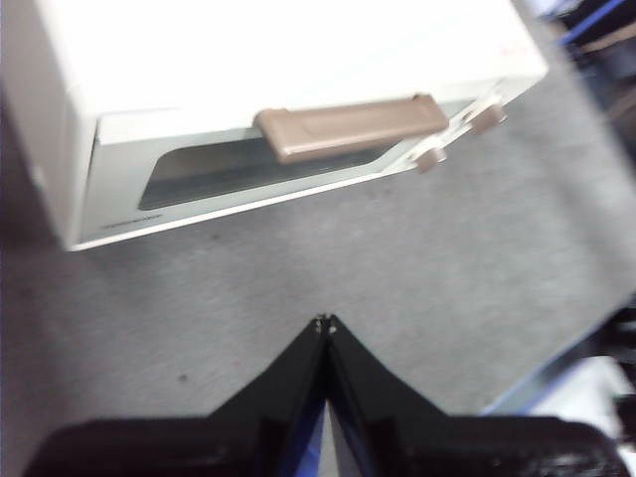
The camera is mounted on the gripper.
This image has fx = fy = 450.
the oven located at (248, 61) from gripper fingertips (mm): 153
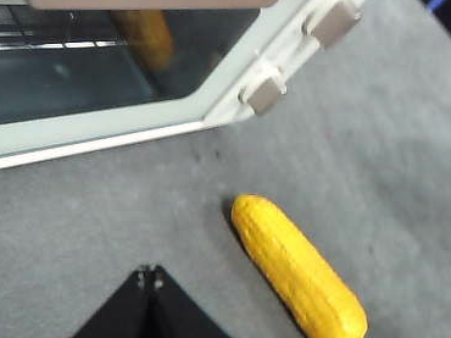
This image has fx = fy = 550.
the corn from gripper fingertips (mm): 302
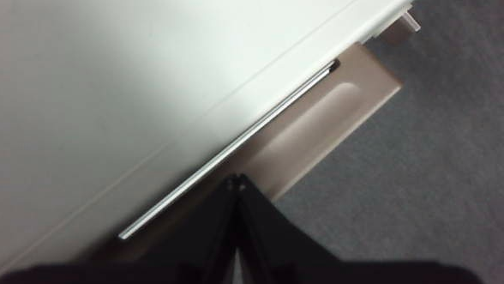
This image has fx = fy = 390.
the handle from gripper fingertips (mm): 51
